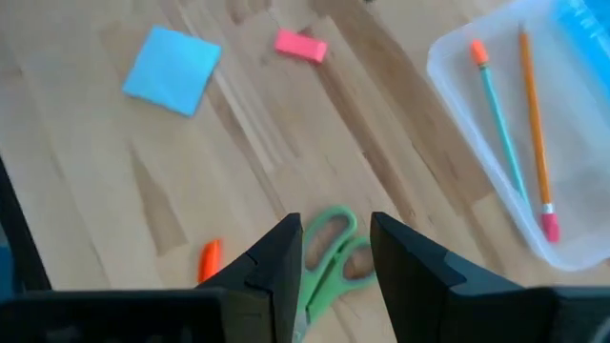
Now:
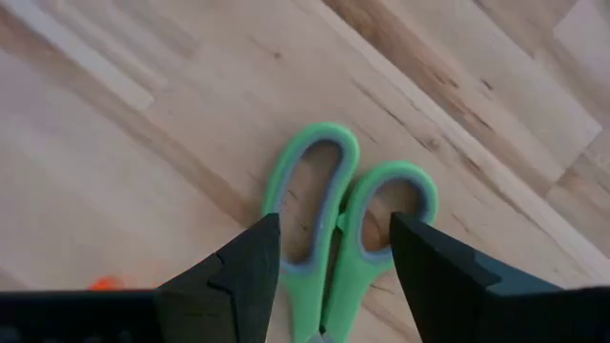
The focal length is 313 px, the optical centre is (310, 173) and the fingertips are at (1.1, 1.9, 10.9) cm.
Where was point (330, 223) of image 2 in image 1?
[331, 254]
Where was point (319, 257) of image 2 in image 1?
[320, 269]
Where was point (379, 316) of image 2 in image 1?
[337, 315]
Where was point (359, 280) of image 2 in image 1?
[334, 290]
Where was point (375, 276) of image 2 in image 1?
[343, 291]
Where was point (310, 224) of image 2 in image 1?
[321, 253]
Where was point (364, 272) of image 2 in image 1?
[338, 287]
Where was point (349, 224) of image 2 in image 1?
[339, 259]
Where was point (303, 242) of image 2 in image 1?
[315, 261]
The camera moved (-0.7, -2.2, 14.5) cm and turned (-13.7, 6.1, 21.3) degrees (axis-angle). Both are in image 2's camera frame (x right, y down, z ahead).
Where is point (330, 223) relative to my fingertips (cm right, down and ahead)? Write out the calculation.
Same point in image 1: (331, 254)
Lens distortion: small
Without the rotation = (331, 254) rotated by (13.7, -6.1, -21.3) degrees = (312, 172)
Parallax in y = 172 − 223 = -51 px
Pixels from centre = 172 − 173 = -1 px
Depth = (focal length × move down − pixels from centre × move ahead) / parallax = (313 × (-2.2) − (-1) × 14.5) / (-51) = (-688.6 − (-14.5)) / (-51) = -674.1 / (-51) = 13.2 cm
Right of the camera = (x − centre x) × depth / focal length = (330 − 310) × 13.2 / 313 = 0.8 cm
Down from the camera = (y − centre y) × depth / focal length = (223 − 173) × 13.2 / 313 = 2.1 cm
Offset = (right, down, depth) − fingertips = (0.8, 2.1, 13.2) − (1.1, 1.9, 10.9) = (-0.3, 0.2, 2.3) cm
Between the fingers? no
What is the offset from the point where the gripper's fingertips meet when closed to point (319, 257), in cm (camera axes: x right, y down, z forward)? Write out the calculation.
Same point in image 1: (320, 269)
Lens distortion: small
Without the rotation = (320, 269) rotated by (13.7, -6.1, -21.3) degrees = (307, 189)
Parallax in y = 189 − 257 = -68 px
Pixels from centre = 189 − 173 = 16 px
Depth = (focal length × move down − pixels from centre × move ahead) / parallax = (313 × (-2.2) − 16 × 14.5) / (-68) = (-688.6 − 232) / (-68) = -920.6 / (-68) = 13.5 cm
Right of the camera = (x − centre x) × depth / focal length = (319 − 310) × 13.5 / 313 = 0.4 cm
Down from the camera = (y − centre y) × depth / focal length = (257 − 173) × 13.5 / 313 = 3.6 cm
Offset = (right, down, depth) − fingertips = (0.4, 3.6, 13.5) − (1.1, 1.9, 10.9) = (-0.7, 1.7, 2.6) cm
Between the fingers? no
